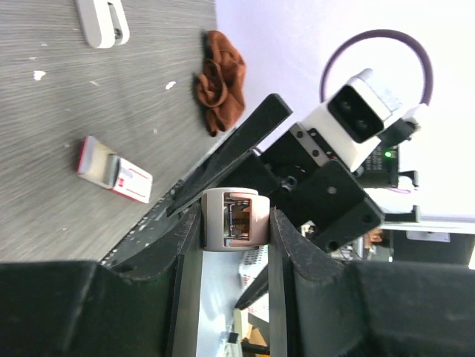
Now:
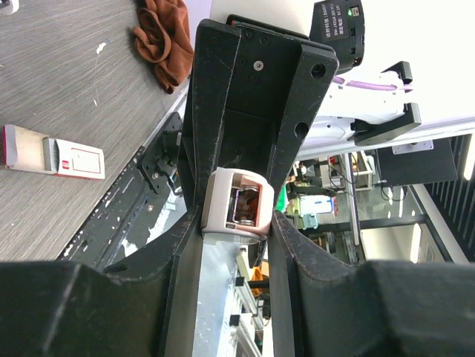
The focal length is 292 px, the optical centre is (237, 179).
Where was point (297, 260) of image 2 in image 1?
on the gripper
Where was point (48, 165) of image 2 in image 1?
[107, 179]
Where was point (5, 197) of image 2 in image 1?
[66, 201]
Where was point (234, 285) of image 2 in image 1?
[227, 340]
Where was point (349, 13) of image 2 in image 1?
moved
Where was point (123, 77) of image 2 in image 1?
[180, 114]
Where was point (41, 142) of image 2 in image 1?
[106, 157]
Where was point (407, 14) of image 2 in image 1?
[441, 113]
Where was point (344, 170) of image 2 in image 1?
[356, 247]
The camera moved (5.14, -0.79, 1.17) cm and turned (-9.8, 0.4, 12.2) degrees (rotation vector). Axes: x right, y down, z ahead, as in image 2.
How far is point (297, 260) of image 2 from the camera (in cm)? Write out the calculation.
Match in image 1: it moves with the camera, so can't triangulate
Depth: about 8.0 cm
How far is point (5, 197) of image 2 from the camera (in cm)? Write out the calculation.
Match in image 1: (66, 201)
Lens distortion: small
With the camera's turn undone = (66, 201) rotated by (9.8, -0.4, -12.2) degrees = (68, 187)
Parallax in x = 68 - 5 = 63 px
Pixels from centre = 68 - 237 = -169 px
Depth = (focal length * move right - pixels from centre * move ahead) / parallax = (292 * 5.14 - (-169) * 1.17) / 63 = (1500.88 - (-197.73)) / 63 = 1698.61 / 63 = 27.0 cm
